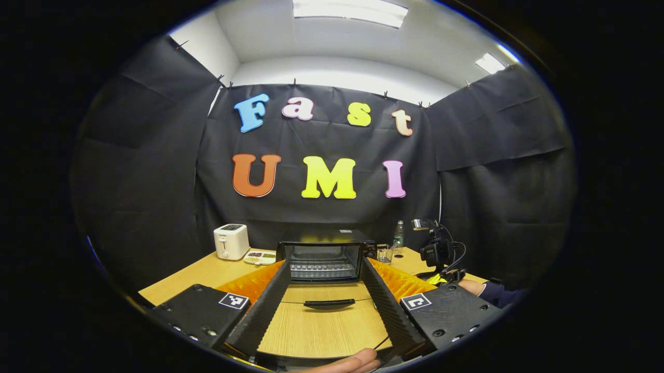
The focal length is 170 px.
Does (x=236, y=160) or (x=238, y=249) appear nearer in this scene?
(x=238, y=249)

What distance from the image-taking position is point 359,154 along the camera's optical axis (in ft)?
3.495

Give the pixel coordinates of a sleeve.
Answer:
[495, 295]

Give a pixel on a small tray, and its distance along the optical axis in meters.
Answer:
(261,256), 0.679 meters

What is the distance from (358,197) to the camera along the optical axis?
3.334 feet

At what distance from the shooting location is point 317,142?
1012mm

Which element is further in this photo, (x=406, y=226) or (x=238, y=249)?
(x=406, y=226)

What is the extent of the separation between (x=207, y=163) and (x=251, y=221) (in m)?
0.497

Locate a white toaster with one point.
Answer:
(231, 241)

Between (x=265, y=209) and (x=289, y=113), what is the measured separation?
0.727 m

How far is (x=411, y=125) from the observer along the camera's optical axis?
3.815 ft

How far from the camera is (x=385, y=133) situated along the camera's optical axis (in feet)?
3.647

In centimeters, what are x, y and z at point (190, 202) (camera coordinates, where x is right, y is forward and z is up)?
(-81.0, 70.1, -8.2)

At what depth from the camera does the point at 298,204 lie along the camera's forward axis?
0.938 metres

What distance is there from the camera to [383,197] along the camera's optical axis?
3.438ft

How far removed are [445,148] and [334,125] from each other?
89.2cm

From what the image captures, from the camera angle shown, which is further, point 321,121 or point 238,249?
point 321,121

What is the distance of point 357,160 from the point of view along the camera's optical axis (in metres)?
1.054

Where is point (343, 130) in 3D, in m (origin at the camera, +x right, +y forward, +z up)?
(0.088, 1.055, 0.459)

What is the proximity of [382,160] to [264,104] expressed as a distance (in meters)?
0.941
